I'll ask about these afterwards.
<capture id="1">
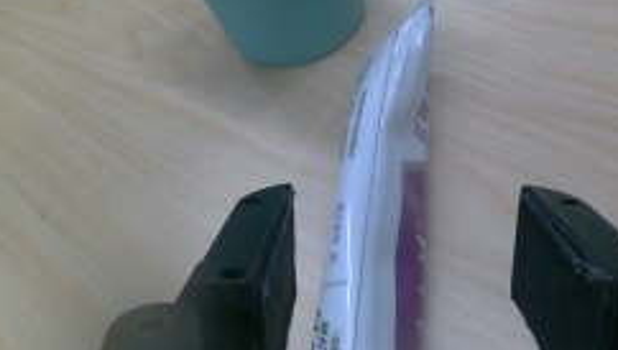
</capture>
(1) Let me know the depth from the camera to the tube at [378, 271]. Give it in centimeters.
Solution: 15.7
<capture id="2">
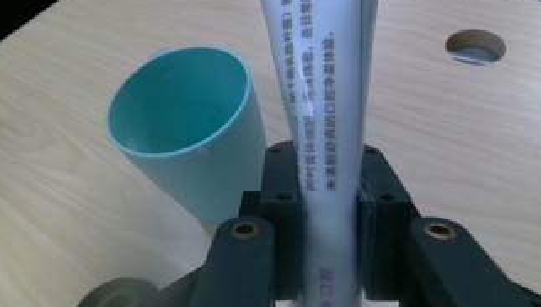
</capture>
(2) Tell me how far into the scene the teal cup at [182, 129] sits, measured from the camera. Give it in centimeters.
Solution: 27.3
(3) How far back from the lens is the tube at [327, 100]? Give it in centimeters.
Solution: 7.7
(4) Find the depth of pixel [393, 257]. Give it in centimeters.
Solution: 8.0
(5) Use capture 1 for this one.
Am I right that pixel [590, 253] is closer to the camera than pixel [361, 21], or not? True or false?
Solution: True
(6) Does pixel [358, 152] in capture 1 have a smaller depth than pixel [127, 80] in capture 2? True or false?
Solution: True
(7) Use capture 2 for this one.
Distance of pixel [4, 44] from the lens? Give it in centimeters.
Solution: 49.7
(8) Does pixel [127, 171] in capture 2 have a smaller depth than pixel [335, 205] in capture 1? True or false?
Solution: False
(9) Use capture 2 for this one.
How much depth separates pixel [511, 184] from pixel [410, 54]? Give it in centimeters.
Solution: 8.9
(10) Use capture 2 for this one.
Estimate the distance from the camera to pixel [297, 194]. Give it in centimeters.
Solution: 8.1
